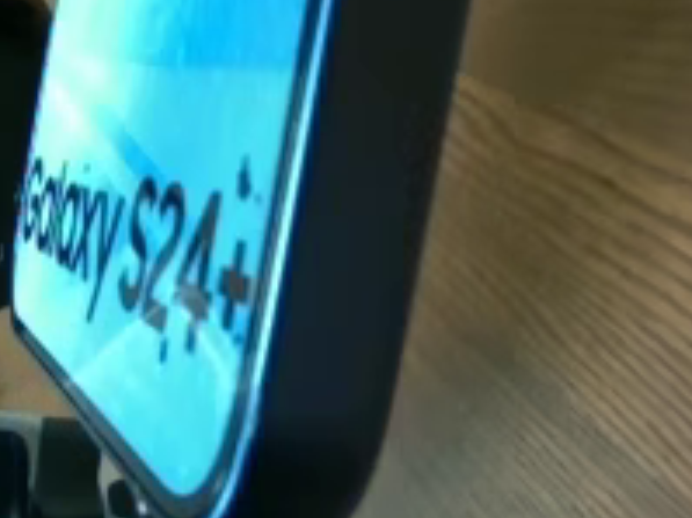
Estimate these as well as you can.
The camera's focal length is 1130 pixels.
| depth to the point at (631,206) | 30 centimetres |
| depth to the point at (217,15) | 6 centimetres |
| depth to the point at (519,39) | 36 centimetres |
| depth to the point at (495,384) | 35 centimetres |
| depth to the point at (679,321) | 28 centimetres |
